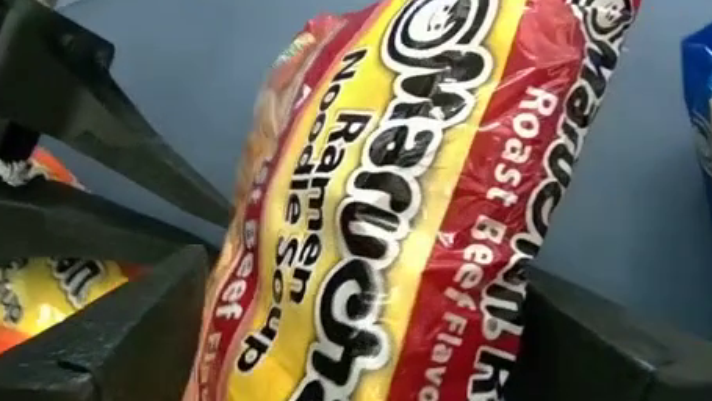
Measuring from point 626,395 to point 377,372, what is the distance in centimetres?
3.1

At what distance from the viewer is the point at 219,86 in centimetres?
19.7

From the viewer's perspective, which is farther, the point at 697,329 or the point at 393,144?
the point at 697,329

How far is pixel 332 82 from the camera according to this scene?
0.320ft

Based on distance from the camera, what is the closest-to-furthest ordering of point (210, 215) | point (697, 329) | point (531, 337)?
point (531, 337), point (697, 329), point (210, 215)

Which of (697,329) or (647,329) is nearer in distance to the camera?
(647,329)

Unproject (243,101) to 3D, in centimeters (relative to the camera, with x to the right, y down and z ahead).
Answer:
(-4.3, -3.8, 19.0)

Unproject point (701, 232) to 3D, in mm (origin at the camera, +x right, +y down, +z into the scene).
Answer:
(78, 7, 124)

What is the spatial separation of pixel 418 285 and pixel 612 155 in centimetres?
8.9

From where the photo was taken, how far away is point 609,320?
0.08m

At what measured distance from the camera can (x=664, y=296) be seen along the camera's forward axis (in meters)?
0.12

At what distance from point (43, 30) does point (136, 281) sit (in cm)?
8.5

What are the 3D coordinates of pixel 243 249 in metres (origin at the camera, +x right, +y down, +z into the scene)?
(-0.025, 0.011, 0.111)

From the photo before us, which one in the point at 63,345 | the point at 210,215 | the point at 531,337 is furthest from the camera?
the point at 210,215

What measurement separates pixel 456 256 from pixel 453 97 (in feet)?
0.08

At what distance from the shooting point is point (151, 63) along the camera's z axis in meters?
0.22

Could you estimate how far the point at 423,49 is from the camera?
0.274 ft

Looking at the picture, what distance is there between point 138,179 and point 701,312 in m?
0.15

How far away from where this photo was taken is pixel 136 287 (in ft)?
0.26

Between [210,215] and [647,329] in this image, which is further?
[210,215]

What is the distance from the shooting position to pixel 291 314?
0.08 metres

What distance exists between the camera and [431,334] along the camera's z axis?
7.0 cm
